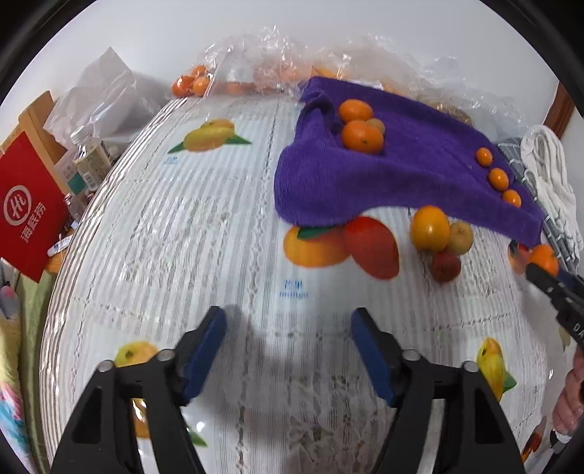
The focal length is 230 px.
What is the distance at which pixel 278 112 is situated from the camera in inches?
9.35

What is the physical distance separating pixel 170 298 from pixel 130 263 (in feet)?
0.15

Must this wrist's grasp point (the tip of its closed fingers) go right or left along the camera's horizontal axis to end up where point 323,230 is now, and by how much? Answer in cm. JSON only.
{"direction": "right", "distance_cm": 2.4}

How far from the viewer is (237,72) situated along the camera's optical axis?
9.22 inches

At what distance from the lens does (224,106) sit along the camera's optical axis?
0.24 metres

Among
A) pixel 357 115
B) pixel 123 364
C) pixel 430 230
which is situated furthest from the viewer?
pixel 357 115

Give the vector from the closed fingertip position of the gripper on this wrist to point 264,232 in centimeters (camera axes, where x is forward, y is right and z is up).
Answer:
(1.9, -1.6, 4.9)

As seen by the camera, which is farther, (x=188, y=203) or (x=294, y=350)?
(x=188, y=203)

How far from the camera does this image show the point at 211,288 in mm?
128

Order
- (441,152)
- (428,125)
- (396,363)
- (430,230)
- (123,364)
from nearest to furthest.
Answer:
(396,363)
(123,364)
(430,230)
(441,152)
(428,125)

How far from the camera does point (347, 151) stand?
141 millimetres

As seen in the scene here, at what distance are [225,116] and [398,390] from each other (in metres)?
0.29

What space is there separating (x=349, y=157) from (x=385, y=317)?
0.11 m

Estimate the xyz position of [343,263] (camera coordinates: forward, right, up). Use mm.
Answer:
(142, 35, -6)

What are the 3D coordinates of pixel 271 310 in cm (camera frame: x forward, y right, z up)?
(12.4, -1.0, -3.2)

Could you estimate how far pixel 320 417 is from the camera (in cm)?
9.4

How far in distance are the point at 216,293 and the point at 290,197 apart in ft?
0.26

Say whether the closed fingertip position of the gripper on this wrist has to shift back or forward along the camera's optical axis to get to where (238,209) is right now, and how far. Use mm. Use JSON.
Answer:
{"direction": "forward", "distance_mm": 28}

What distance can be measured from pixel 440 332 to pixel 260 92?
34.3cm

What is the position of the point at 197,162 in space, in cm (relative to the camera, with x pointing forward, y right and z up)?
(18.3, -8.4, 8.4)

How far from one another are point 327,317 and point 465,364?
80 millimetres

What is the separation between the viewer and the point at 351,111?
205mm

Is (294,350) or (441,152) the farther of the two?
(441,152)

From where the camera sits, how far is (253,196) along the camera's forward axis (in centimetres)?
16.5

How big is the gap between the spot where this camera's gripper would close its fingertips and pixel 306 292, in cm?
1.6

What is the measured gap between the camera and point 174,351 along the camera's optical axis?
7.4 cm
